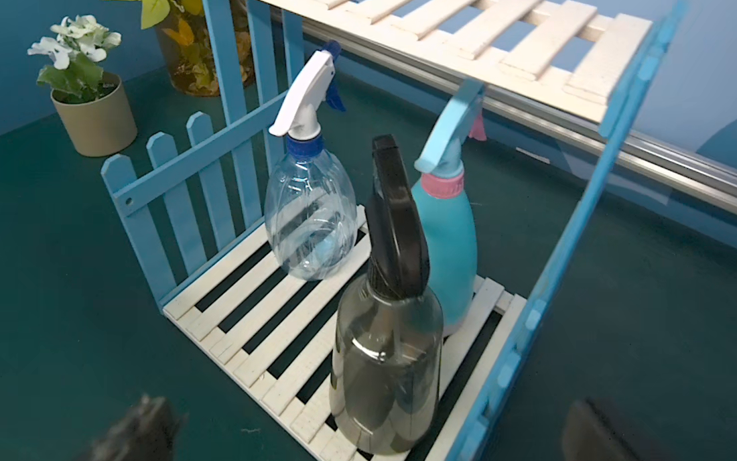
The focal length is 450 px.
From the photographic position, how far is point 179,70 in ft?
2.202

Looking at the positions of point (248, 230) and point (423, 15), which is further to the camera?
point (248, 230)

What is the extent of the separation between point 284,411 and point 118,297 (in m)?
0.208

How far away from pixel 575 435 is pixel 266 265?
0.398 metres

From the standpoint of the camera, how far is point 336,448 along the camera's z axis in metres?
0.362

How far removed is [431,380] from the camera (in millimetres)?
325

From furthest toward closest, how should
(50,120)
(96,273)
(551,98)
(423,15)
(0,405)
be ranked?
1. (50,120)
2. (96,273)
3. (0,405)
4. (423,15)
5. (551,98)

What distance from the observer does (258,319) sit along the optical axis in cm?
42.9

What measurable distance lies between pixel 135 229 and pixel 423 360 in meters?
0.241

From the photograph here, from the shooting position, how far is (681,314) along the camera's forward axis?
466 millimetres

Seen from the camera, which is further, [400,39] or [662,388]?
[662,388]

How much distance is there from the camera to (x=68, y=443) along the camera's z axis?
36.2 centimetres

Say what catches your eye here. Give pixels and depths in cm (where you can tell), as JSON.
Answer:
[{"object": "dark smoky spray bottle", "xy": [386, 352], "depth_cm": 29.4}, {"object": "clear spray bottle", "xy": [311, 219]}, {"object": "teal bottle", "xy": [449, 241], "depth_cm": 36.0}]

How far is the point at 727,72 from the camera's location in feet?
1.577

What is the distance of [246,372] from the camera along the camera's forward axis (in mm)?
395

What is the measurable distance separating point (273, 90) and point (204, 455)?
293 millimetres

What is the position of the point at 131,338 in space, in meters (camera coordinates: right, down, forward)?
(-0.219, 0.091, 0.422)

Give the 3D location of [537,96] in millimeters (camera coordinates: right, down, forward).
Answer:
(80, -60, 211)
